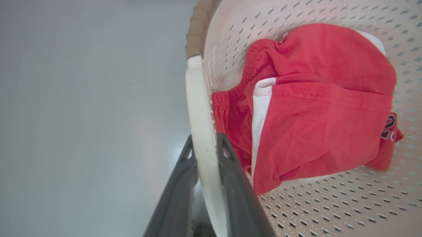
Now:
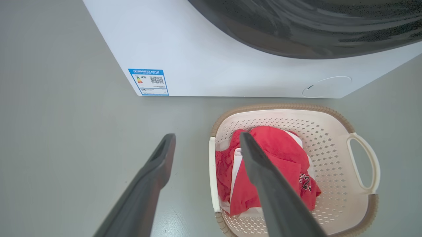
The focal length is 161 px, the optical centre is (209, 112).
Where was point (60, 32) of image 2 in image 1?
out of view
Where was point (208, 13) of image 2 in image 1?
out of view
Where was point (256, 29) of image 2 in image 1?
out of view
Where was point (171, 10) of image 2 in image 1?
out of view
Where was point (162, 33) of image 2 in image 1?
out of view
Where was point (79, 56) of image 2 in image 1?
out of view
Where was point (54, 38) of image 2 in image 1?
out of view
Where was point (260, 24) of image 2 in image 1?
out of view
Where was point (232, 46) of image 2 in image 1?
out of view
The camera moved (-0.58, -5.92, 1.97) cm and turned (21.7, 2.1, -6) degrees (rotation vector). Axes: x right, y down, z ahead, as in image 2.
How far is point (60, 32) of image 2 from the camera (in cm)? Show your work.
Match in image 1: out of view, so can't triangulate
Depth by eye ~ 42.7 cm
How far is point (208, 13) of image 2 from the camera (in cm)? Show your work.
Match in image 1: out of view, so can't triangulate
Depth by eye ~ 18.3 cm
